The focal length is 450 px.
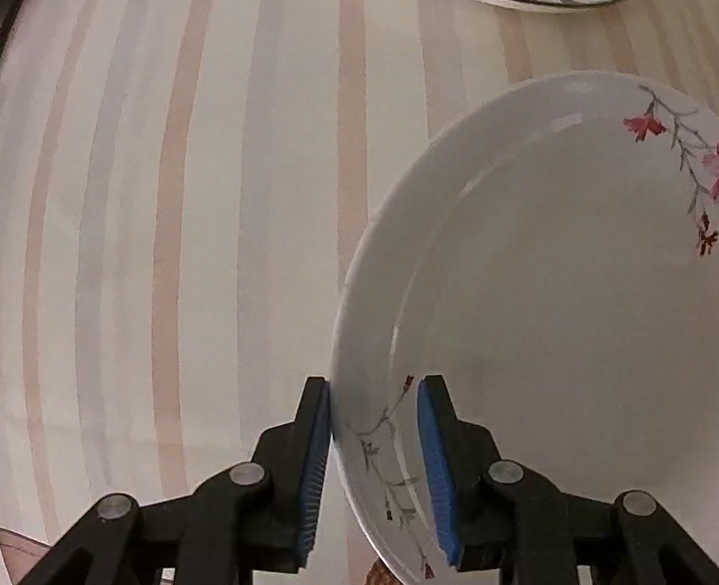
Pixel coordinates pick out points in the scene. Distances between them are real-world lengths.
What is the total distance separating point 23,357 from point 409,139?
0.254m

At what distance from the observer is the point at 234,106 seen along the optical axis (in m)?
0.215

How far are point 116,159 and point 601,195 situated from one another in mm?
250

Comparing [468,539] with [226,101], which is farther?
[226,101]

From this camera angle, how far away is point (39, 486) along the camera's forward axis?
200 millimetres

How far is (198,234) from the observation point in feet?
0.688

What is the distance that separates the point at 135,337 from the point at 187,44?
0.560 feet

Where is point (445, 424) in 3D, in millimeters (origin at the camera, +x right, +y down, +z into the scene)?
(20, 31, 98)

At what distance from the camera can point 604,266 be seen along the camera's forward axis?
17.4 cm

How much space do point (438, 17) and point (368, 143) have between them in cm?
9.3

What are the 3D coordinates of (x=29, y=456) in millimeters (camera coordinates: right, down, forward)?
(-202, 103, 202)

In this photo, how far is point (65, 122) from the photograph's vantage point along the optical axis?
220 mm

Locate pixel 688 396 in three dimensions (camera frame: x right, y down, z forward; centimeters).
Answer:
(15.1, 5.0, 16.0)

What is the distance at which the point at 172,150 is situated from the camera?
215mm

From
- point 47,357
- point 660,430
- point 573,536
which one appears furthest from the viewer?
point 47,357

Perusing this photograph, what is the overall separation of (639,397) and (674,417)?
0.073 feet

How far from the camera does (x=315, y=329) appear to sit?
20.4 centimetres

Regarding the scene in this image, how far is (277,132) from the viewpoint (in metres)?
0.213

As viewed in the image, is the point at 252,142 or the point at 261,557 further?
the point at 252,142

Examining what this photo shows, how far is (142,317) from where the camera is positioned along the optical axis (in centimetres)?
20.7

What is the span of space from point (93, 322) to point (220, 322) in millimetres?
76

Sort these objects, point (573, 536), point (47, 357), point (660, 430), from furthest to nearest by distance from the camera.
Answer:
point (47, 357), point (660, 430), point (573, 536)

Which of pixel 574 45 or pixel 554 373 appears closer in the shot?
pixel 554 373
